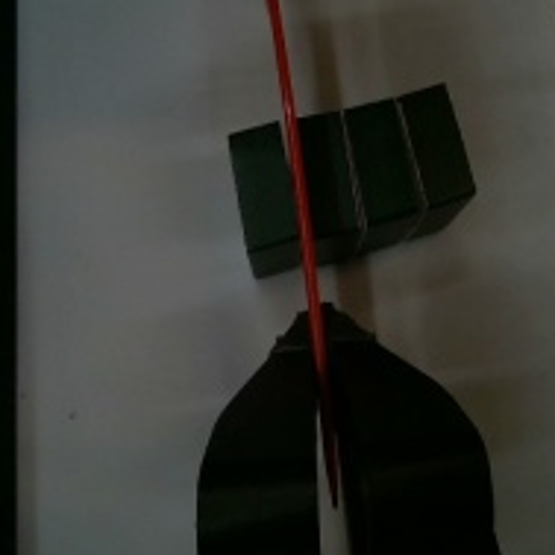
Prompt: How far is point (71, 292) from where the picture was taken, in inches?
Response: About 7.5 inches from the camera.

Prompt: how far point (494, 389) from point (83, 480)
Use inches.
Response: Just about 6.5 inches.

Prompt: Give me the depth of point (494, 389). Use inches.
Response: Close to 7.0 inches.

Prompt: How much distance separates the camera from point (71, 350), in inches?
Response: Somewhere near 7.4 inches.

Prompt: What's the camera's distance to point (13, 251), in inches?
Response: 7.7 inches, roughly.

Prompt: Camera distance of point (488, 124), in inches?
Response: I'd say 7.7 inches.

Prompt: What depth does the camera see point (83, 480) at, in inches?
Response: About 7.1 inches from the camera.

